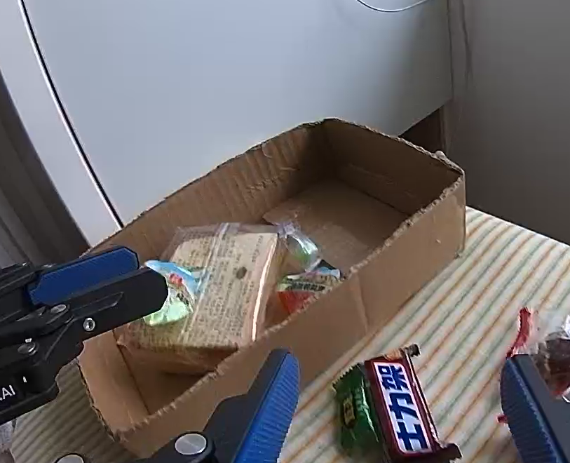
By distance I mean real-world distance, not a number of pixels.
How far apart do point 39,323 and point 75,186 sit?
287 millimetres

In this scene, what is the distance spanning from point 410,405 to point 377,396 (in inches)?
0.72

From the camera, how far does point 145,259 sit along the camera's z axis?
0.336 meters

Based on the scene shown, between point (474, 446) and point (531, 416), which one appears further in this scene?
point (474, 446)

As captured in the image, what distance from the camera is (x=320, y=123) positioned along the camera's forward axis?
0.372 metres

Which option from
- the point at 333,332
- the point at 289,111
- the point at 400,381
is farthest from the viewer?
the point at 289,111

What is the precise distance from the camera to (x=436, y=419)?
20.7 cm

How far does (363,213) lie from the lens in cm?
34.6

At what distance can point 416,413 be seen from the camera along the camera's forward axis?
0.196m

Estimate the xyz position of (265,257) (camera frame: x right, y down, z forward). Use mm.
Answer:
(-13, 17, 290)

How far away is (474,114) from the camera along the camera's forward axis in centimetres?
73.9

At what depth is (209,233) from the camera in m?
0.310

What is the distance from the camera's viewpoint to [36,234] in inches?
19.60

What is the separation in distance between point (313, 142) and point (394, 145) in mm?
92

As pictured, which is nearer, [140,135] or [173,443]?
[173,443]

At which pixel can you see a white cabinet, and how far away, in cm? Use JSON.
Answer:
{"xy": [184, 18], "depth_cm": 40.2}

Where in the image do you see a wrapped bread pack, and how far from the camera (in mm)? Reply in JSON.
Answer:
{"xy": [226, 285], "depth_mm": 275}

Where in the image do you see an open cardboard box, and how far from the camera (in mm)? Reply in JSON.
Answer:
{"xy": [394, 257], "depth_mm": 235}

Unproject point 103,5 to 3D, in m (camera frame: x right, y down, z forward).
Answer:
(-0.184, -0.207, 0.343)

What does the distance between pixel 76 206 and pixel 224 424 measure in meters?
0.374
